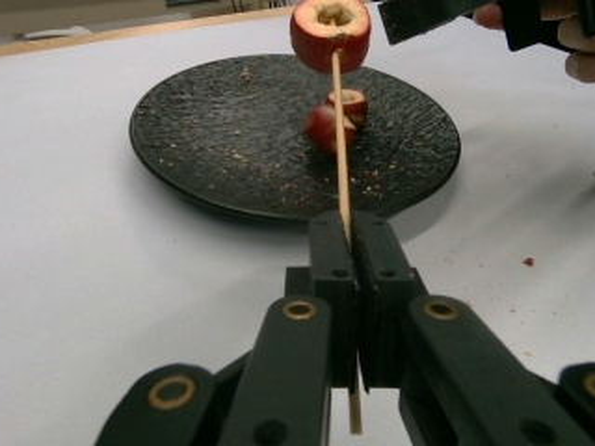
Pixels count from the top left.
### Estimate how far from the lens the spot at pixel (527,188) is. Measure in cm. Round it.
26 cm.

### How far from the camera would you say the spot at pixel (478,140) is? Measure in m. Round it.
0.30 m.

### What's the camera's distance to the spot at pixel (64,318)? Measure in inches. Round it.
7 in.

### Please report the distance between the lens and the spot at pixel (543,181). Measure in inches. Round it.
10 in.

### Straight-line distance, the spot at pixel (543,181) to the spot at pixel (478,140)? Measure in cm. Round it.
6 cm.

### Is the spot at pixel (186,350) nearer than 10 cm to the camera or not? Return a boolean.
False

